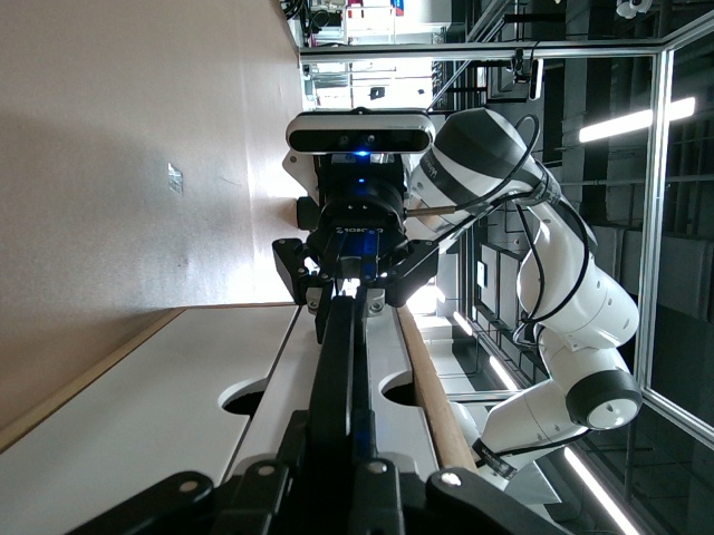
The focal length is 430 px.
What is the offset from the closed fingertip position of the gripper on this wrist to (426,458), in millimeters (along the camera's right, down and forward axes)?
(36, 10, 3)

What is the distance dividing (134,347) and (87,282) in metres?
0.05

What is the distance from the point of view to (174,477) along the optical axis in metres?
0.11

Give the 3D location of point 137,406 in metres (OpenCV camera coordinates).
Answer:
(-0.113, 0.068, 0.218)

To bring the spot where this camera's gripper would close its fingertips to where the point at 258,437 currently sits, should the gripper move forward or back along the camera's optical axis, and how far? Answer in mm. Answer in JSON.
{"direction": "forward", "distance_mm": 19}

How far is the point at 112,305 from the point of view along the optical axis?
287 mm

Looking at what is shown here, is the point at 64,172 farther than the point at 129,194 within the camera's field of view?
No

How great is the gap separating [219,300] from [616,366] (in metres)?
0.51

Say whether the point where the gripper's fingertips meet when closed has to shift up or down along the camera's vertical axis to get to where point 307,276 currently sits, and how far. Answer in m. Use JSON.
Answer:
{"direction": "up", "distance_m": 0.059}

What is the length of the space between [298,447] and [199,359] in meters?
0.16

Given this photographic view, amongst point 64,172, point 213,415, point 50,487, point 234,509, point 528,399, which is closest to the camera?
point 234,509

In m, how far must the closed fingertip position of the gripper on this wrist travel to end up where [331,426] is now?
0.03

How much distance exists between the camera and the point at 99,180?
0.28m

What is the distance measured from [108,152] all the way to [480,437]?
2.332 feet

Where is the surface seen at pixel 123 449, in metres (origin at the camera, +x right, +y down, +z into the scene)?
(-0.104, 0.078, 0.188)

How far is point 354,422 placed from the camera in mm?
147

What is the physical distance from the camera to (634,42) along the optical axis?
52.14 inches

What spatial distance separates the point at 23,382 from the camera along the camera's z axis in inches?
8.26

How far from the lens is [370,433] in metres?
0.14

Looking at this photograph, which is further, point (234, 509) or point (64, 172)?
point (64, 172)

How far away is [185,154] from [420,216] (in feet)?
0.81

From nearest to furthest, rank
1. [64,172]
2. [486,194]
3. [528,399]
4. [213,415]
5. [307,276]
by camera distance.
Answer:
1. [213,415]
2. [64,172]
3. [307,276]
4. [486,194]
5. [528,399]

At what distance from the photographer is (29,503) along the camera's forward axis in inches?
6.15

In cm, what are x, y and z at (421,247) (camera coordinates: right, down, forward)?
(4.4, -1.8, 31.4)

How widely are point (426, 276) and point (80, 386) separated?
0.23 meters

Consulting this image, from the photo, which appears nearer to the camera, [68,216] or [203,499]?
[203,499]

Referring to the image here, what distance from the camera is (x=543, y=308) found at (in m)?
0.53
